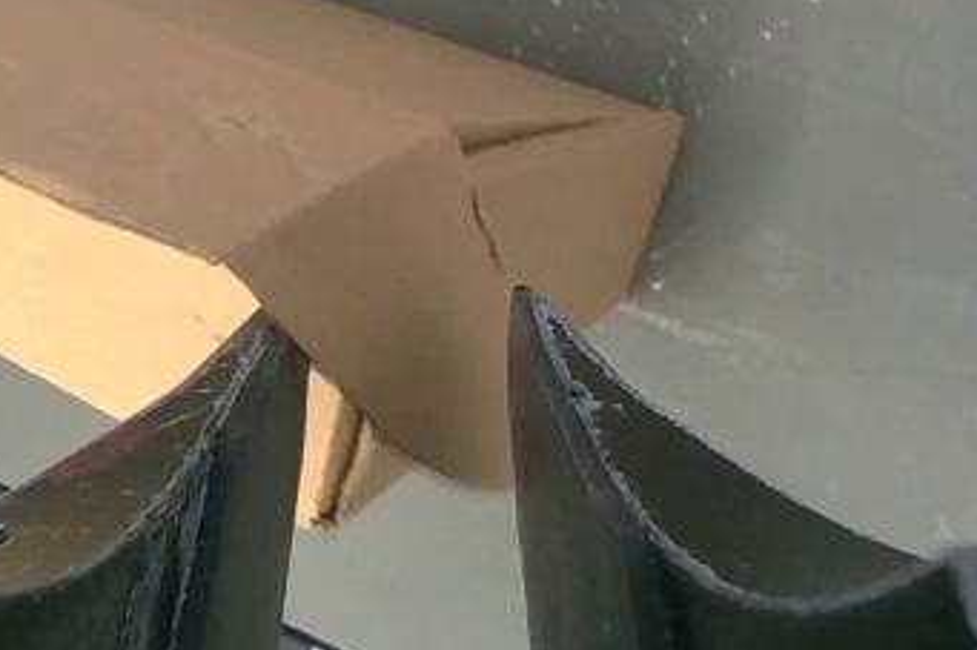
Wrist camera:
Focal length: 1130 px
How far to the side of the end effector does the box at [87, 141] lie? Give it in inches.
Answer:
Left by 1.9 in
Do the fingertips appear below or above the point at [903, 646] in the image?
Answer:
Above
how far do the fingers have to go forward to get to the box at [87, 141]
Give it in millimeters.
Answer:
Approx. 29 mm
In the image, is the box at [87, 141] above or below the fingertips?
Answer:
Above
